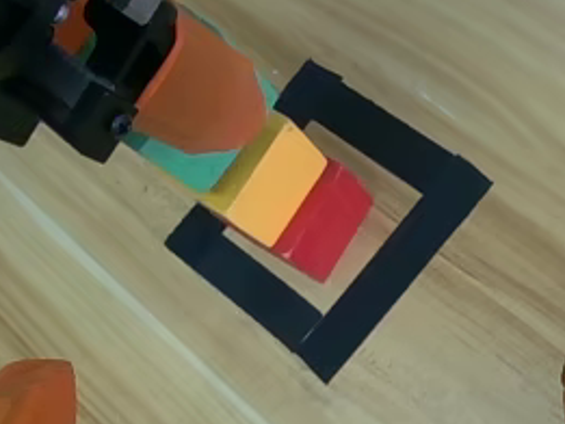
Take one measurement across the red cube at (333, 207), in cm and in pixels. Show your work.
Real size ≈ 4.1 cm
Endpoints: (297, 266), (355, 175)
Apparent size = √((355 - 297)² + (266 - 175)²) = 108 px
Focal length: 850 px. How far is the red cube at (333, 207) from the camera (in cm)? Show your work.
Depth = focal length × real size / apparent size = 850 × 4.1 / 108 = 32.3 cm
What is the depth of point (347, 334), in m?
0.34
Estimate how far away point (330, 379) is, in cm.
33.8
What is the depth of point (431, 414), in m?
0.32
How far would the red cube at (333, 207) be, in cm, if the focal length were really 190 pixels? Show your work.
Depth = focal length × real size / apparent size = 190 × 4.1 / 108 = 7.2 cm
